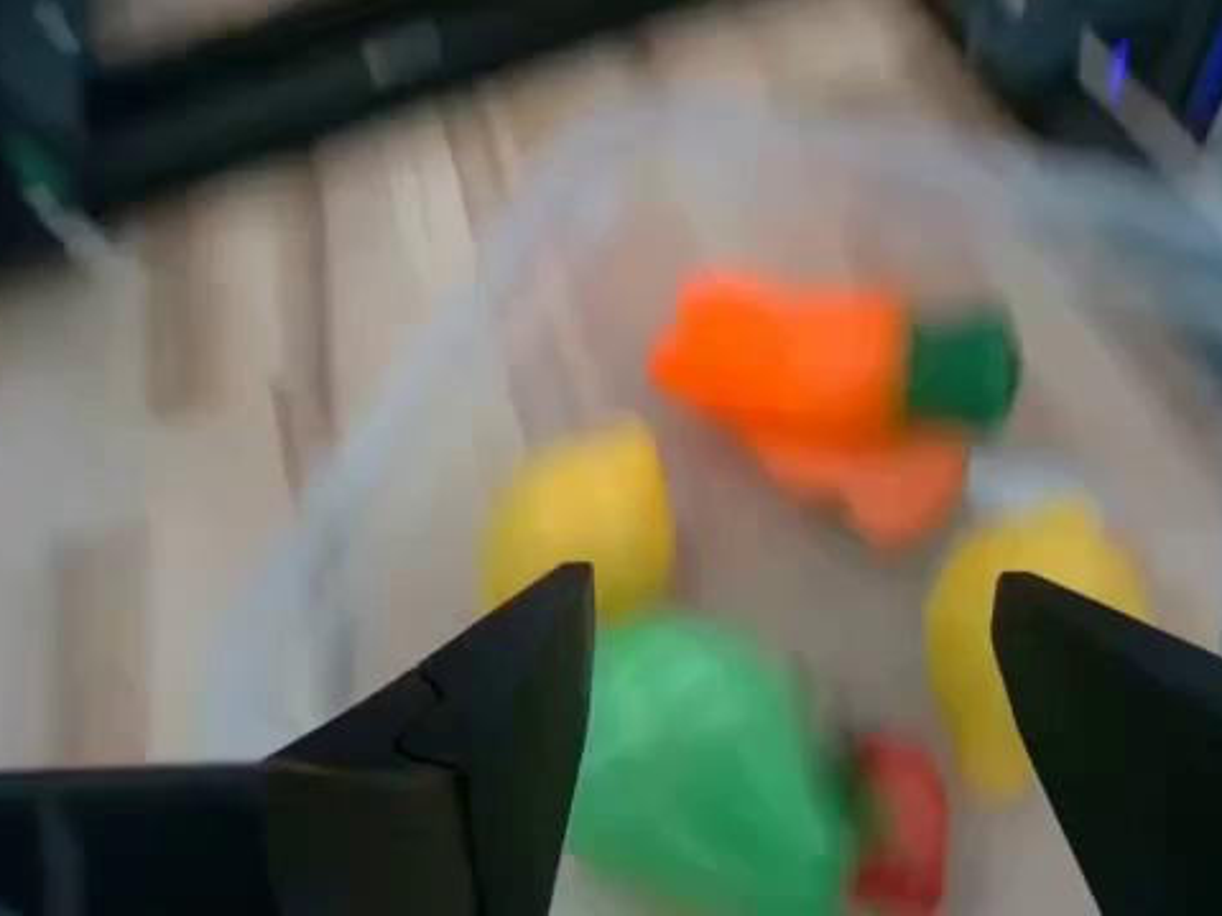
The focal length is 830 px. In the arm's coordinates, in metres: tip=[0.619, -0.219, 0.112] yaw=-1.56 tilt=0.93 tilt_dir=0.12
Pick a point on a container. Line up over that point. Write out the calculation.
Container: at (952, 228)
Going straight down, the gripper lands at: (806, 710)
Error right in the image ≈ 0.054 m
Error up in the image ≈ 0.155 m
Image right, in the arm's axes = (cos(yaw), sin(yaw)) = (cos(-1.56), sin(-1.56)) = (0.011, -1.000)
Image up, in the arm's axes = (-sin(yaw), cos(yaw)) = (1.000, 0.011)
Move = error right · image right + error up · image up = 0.054 · (0.011, -1.000) + 0.155 · (1.000, 0.011) = (0.156, -0.052) m
Target = tip + move = (0.619, -0.219) + (0.156, -0.052) = (0.775, -0.271) m
Length of the move = √(0.156² + (-0.052)²) = 0.164 m
Lined up before moving (within 0.02 m)? 0.164 ≥ 0.02, so no
